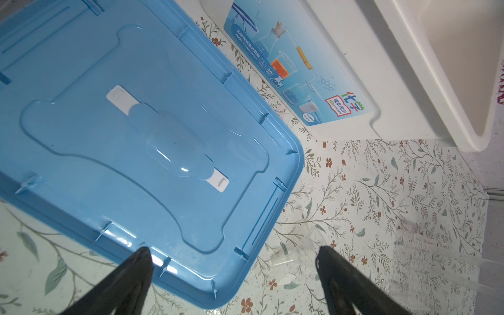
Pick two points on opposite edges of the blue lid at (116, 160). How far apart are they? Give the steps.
True size ≈ 25.8 cm
Edges: (74, 238), (193, 22)
Size in the image = √((193 − 74)² + (238 − 22)²) = 247 px
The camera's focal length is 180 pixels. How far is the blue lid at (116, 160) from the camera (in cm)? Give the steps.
Depth = focal length × true size / size in the image = 180 × 25.8 / 247 = 18.8 cm
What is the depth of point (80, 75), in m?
0.180
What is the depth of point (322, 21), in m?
0.152
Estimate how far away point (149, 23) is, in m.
0.208
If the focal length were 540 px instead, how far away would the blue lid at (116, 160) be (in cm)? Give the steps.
Depth = focal length × true size / size in the image = 540 × 25.8 / 247 = 56.4 cm
